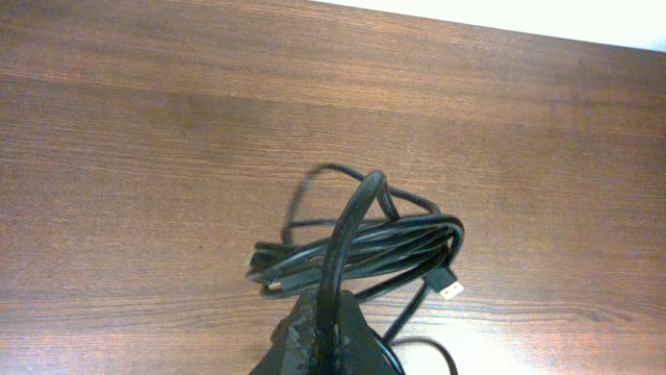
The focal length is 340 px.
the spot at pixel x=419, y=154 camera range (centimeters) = 45.7
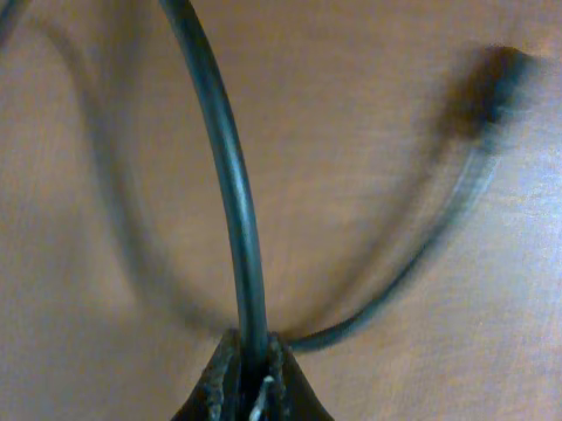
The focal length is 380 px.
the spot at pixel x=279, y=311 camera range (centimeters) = 13.0
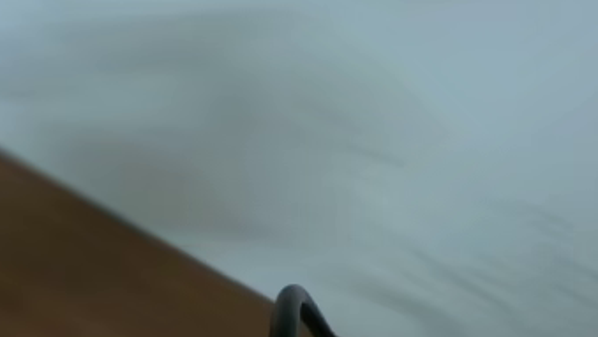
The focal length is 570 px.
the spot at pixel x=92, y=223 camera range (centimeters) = 47.9
